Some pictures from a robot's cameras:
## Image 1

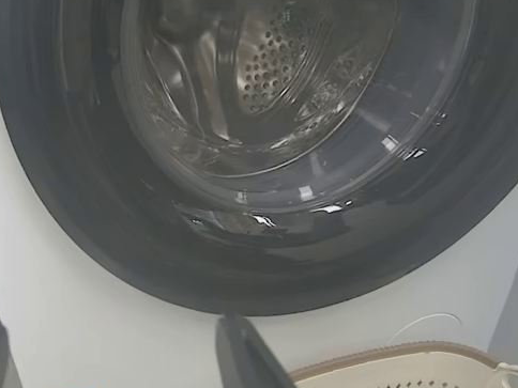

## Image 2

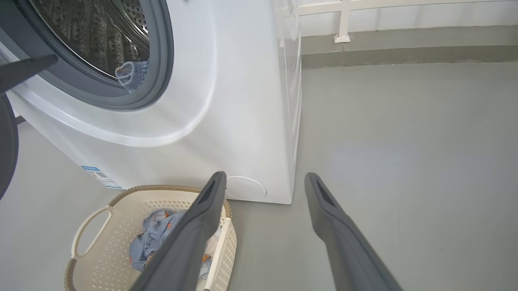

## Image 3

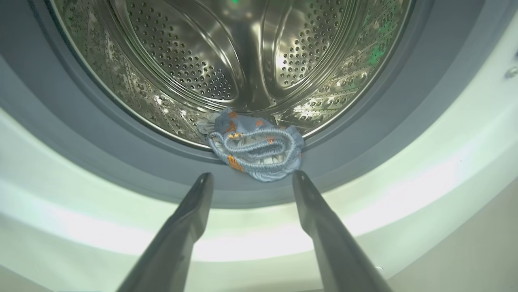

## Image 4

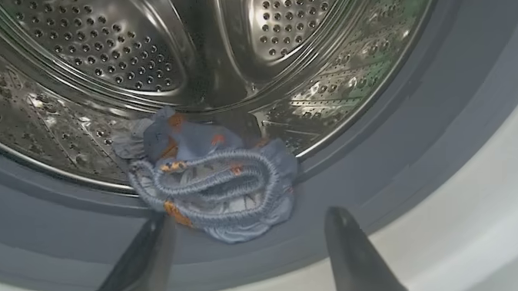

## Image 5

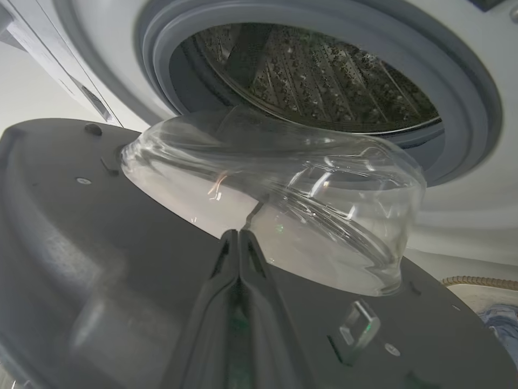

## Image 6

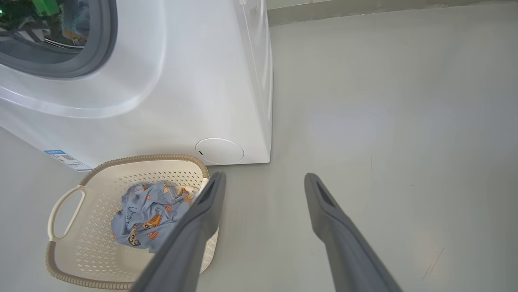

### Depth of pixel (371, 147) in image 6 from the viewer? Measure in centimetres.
Around 46.3 cm.

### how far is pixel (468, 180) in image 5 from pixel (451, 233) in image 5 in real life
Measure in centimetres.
Looks like 18.8 cm.

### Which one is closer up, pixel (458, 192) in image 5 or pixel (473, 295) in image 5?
Pixel (458, 192) in image 5 is the nearer one.

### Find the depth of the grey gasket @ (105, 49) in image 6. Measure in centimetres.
Its depth is about 26.5 cm.

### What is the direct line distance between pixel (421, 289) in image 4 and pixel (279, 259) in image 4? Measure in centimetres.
It's about 9.0 cm.

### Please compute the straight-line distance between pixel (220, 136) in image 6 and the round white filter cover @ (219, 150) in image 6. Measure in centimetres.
About 5.0 cm apart.

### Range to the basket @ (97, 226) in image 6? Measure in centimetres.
39.3 cm or so.

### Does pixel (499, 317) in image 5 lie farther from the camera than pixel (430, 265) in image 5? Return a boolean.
False

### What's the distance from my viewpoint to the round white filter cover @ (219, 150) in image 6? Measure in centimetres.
It's 43.2 cm away.

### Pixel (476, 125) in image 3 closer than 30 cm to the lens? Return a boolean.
True

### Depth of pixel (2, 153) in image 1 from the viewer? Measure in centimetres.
37.4 cm, roughly.

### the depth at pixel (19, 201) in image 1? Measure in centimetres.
Depth: 39.4 cm.

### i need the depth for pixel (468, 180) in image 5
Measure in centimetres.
Depth: 23.0 cm.

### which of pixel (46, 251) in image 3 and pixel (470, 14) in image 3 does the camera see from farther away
I think pixel (46, 251) in image 3.

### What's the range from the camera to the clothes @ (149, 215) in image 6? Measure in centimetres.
Approximately 39.9 cm.

